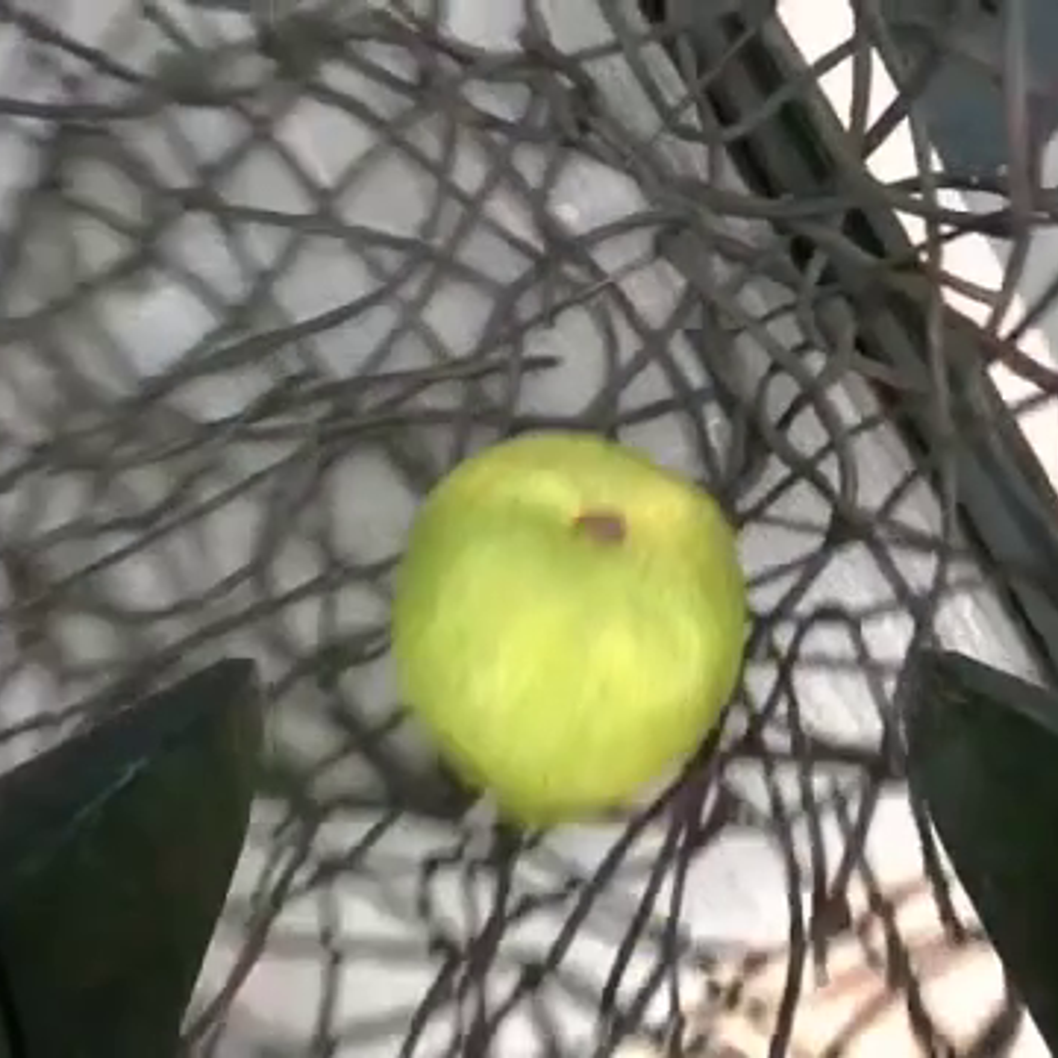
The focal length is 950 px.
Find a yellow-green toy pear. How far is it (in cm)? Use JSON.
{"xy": [568, 624], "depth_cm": 18.3}
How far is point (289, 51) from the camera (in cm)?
24.1
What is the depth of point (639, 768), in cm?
19.2
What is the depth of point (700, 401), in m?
0.26
